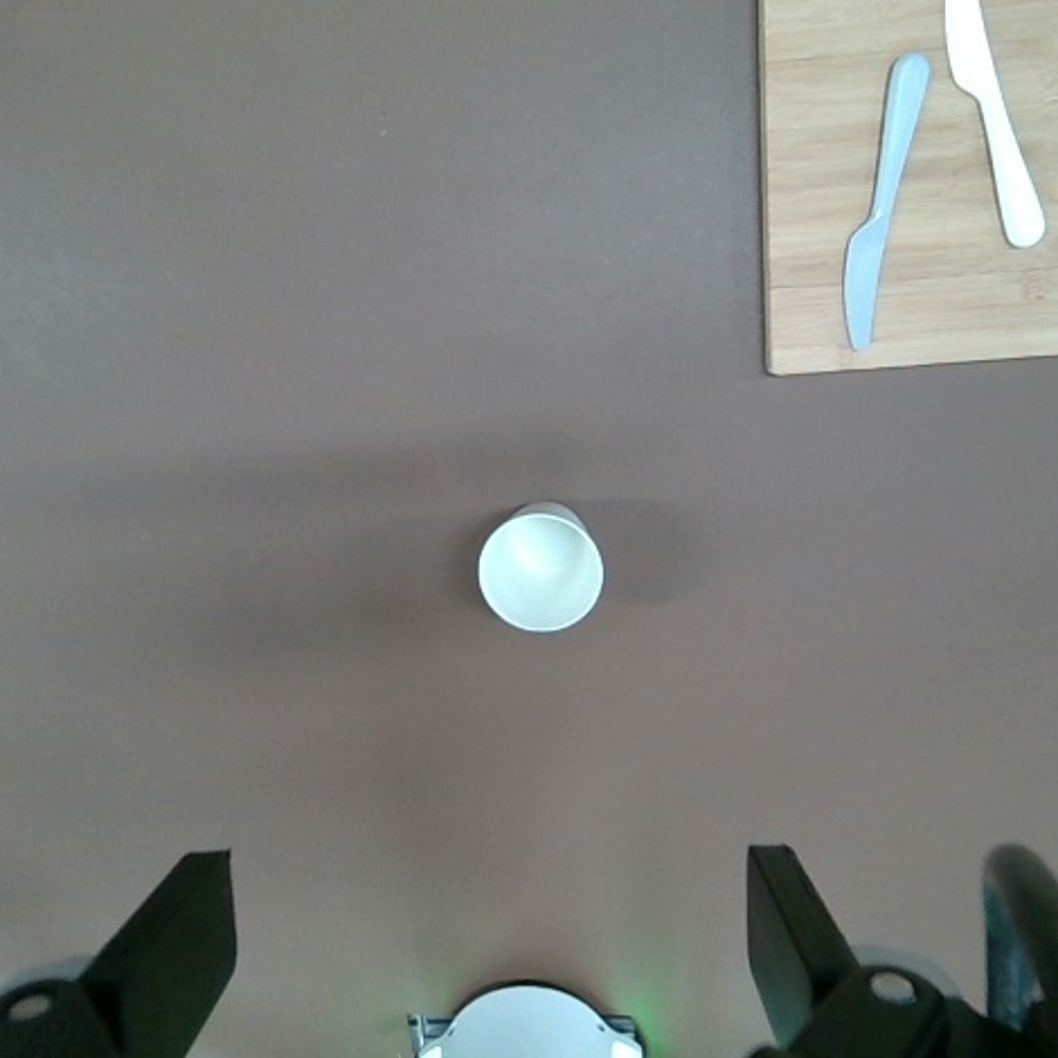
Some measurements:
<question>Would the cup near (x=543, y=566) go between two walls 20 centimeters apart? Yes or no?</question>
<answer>yes</answer>
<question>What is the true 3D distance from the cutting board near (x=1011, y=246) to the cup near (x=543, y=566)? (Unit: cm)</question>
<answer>Somewhere around 36.2 centimeters.</answer>
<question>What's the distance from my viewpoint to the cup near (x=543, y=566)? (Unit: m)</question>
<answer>That's 0.591 meters.</answer>
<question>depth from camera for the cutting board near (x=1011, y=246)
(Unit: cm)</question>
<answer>Its depth is about 54.6 centimeters.</answer>
